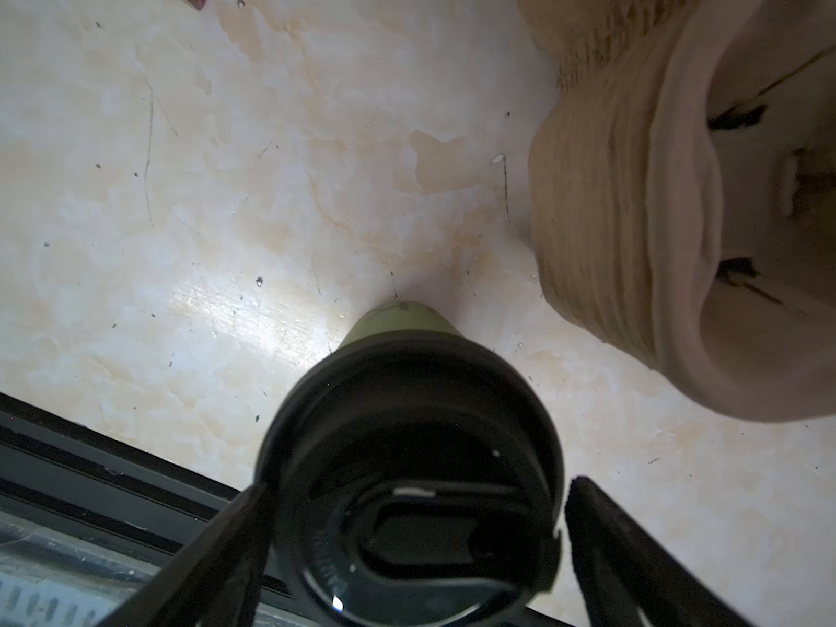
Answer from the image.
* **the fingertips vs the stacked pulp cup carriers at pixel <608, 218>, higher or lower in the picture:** lower
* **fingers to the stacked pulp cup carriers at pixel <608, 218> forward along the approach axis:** 31 millimetres
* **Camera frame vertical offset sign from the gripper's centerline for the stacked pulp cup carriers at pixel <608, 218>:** up
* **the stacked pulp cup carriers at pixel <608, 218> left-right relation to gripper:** right
